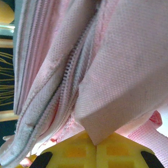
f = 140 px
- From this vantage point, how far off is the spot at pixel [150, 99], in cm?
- Around 7.1 cm.
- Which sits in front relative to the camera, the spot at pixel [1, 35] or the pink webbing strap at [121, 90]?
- The pink webbing strap at [121, 90].
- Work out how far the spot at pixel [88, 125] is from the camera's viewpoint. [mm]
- Around 78 mm.
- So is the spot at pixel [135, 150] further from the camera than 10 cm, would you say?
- No.
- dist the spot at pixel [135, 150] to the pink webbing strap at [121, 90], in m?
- Around 0.028 m.
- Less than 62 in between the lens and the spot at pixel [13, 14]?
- Yes.
